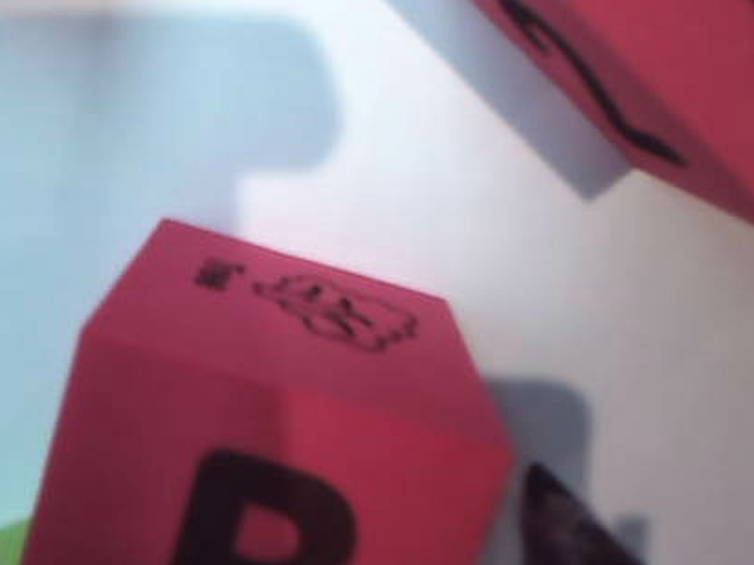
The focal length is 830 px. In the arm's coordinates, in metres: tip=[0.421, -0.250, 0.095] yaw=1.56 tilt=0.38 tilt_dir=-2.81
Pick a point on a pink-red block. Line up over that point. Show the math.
Pink-red block: pixel (281, 428)
Going straight down, the gripper lands at: (194, 490)
Offset right in the image ~ 0.010 m
Offset up in the image ~ 0.008 m
Image right, in the arm's axes = (cos(yaw), sin(yaw)) = (cos(1.56), sin(1.56)) = (0.011, 1.000)
Image up, in the arm's axes = (-sin(yaw), cos(yaw)) = (-1.000, 0.011)
Move = offset right * image right + offset up * image up = 0.010 * (0.011, 1.000) + 0.008 * (-1.000, 0.011) = (-0.008, 0.010) m
Target = tip + move = (0.421, -0.250) + (-0.008, 0.010) = (0.413, -0.240) m
Distance to move = sqrt((-0.008)**2 + 0.010**2) = 0.013 m
Lined up to begin with (within 0.02 m)? 0.013 < 0.02, so yes
